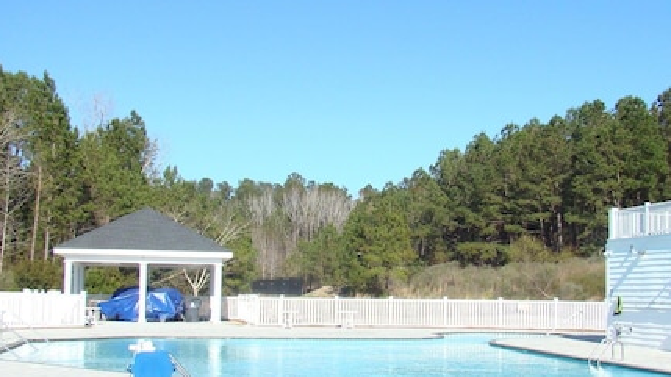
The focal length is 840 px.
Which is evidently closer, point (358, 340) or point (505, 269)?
point (358, 340)

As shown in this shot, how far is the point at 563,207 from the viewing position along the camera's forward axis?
47.4 metres

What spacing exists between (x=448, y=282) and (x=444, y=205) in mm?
11881

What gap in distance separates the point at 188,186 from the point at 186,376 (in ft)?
101

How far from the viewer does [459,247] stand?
4824cm

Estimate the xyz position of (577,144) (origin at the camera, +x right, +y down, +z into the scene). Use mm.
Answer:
(13728, -2483, 47253)

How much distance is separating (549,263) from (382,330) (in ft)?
56.8

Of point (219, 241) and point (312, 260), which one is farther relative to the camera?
point (312, 260)

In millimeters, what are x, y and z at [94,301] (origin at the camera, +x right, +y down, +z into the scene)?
(-8719, 4090, 30799)

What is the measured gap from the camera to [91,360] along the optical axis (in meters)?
17.8

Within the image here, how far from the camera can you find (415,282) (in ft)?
141

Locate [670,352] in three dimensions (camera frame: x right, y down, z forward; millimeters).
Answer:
(7838, 3843, 19283)

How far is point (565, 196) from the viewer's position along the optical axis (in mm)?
47209

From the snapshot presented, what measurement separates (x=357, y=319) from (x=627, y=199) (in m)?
21.7

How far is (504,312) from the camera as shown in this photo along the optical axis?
94.9 ft

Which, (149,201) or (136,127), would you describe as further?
(136,127)

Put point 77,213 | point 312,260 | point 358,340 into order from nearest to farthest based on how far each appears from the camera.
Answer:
point 358,340, point 77,213, point 312,260

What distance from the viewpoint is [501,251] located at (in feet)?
152

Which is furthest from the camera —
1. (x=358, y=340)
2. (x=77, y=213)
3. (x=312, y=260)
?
(x=312, y=260)

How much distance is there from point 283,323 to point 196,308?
148 inches

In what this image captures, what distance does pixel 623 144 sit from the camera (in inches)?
1711

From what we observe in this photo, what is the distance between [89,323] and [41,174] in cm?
1336

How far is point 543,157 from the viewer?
157 ft
